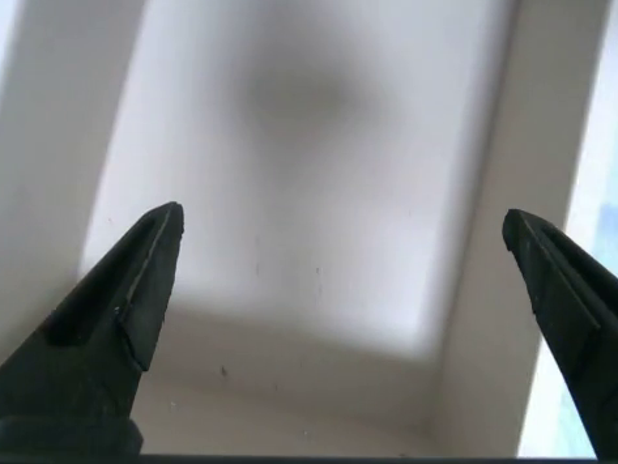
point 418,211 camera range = 38.7 centimetres.
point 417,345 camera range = 38.0 centimetres.
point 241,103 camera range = 38.0 centimetres.
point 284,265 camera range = 38.0 centimetres.
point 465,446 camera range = 30.3 centimetres.
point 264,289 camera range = 37.9 centimetres.
